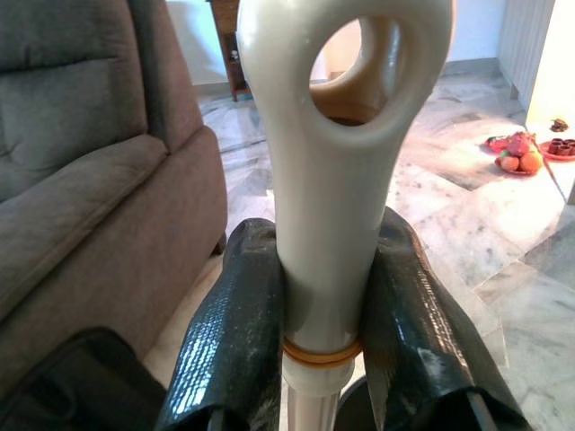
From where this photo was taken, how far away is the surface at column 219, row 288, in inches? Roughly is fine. 3 inches
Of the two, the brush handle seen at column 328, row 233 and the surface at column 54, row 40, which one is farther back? The surface at column 54, row 40
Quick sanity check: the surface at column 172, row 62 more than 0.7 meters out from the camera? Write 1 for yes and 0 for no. 1
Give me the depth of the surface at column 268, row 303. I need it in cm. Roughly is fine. 6 centimeters
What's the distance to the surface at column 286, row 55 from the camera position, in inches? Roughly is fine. 2 inches
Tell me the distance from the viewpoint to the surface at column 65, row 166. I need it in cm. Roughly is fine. 88 centimeters
